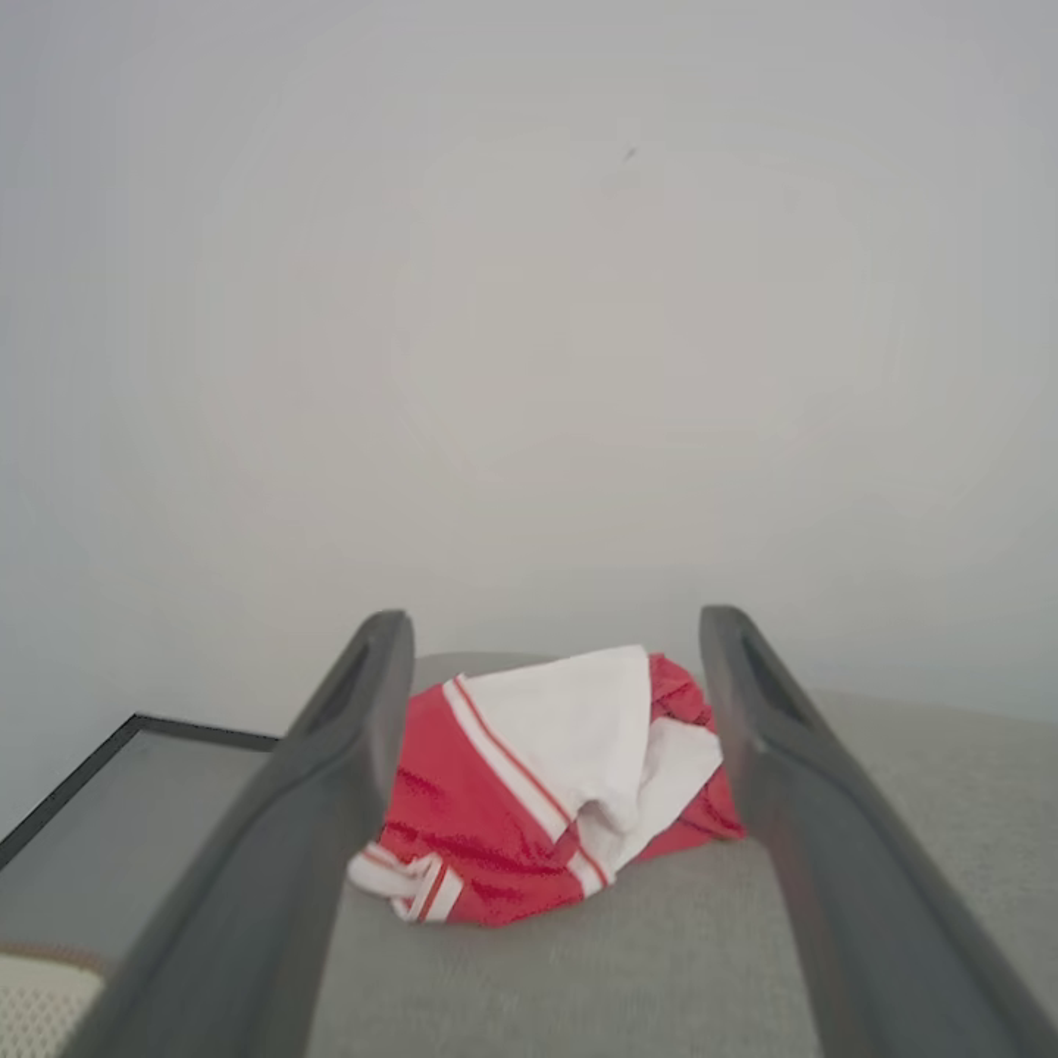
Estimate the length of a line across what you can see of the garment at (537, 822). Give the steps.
Actual size ≈ 12.6 cm
Opposite edges: (497, 672), (561, 907)
Size in pixels = √((561 - 497)² + (907 - 672)²) = 244 px
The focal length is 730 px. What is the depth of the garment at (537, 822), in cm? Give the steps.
Depth = focal length × actual size / size in pixels = 730 × 12.6 / 244 = 37.7 cm
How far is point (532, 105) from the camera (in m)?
0.493
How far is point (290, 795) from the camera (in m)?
0.071
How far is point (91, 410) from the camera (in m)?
0.682
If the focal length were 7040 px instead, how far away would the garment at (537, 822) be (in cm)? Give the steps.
Depth = focal length × actual size / size in pixels = 7040 × 12.6 / 244 = 363.5 cm
